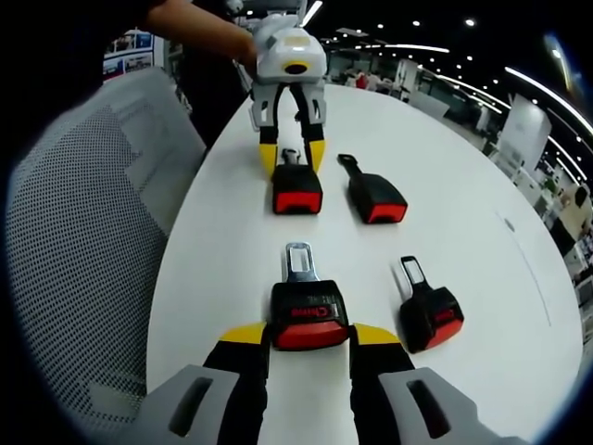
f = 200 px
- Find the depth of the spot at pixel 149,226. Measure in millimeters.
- It's about 182mm away.
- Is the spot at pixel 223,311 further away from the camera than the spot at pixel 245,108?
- No
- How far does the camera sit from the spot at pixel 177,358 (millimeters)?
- It's roughly 106mm from the lens.
